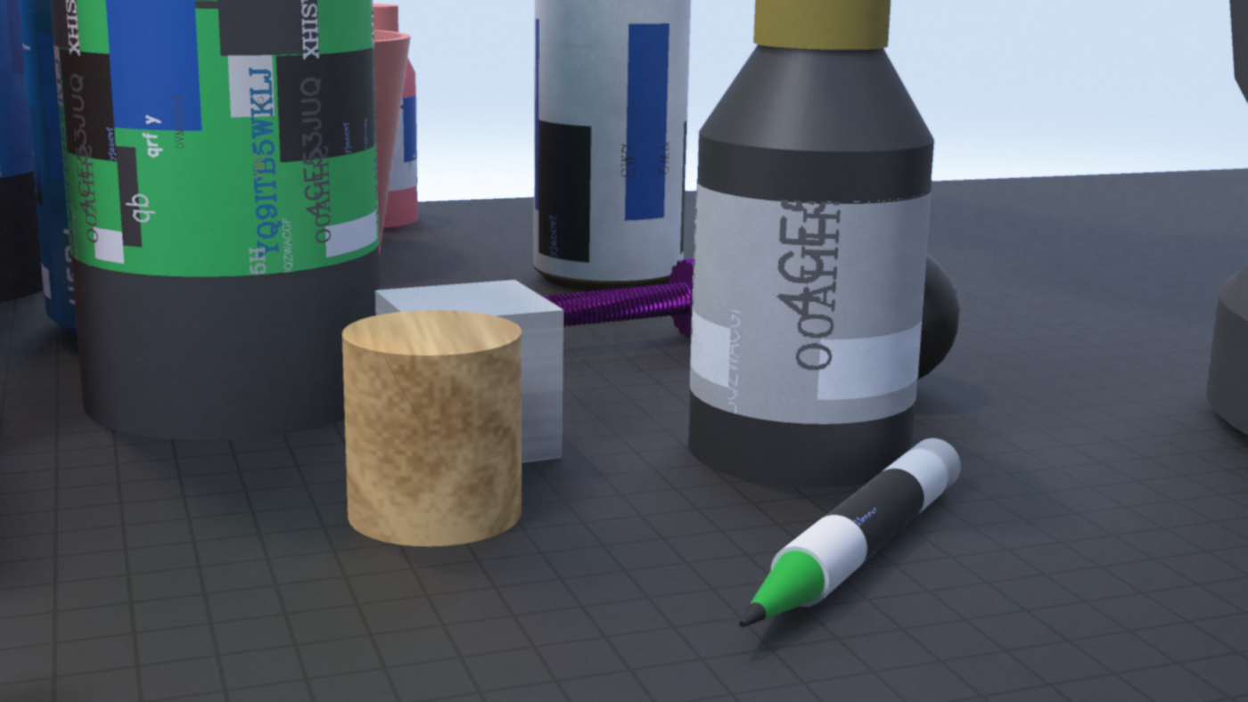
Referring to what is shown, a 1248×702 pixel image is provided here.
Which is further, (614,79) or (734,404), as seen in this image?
(614,79)

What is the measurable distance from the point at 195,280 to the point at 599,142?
0.183 meters

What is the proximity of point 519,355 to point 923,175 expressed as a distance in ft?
0.323

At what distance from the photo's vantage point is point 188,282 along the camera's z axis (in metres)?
0.351

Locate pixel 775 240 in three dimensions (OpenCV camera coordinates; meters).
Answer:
(0.033, -0.024, 0.325)

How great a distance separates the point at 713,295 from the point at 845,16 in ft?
0.220

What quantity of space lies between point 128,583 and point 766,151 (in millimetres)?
155

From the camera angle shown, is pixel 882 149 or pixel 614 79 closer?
pixel 882 149

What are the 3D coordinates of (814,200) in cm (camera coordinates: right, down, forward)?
(4.0, -3.2, 32.1)

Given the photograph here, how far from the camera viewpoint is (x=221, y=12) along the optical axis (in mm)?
336

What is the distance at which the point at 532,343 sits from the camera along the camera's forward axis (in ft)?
1.127

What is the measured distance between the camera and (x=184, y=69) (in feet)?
1.108

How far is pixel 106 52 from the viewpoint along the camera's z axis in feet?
1.116

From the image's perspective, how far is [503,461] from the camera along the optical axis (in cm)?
30.6

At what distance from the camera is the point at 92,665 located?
0.251 m

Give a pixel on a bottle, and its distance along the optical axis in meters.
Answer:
[809,253], 0.324 meters

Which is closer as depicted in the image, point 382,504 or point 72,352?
point 382,504

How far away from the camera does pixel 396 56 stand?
0.537 metres
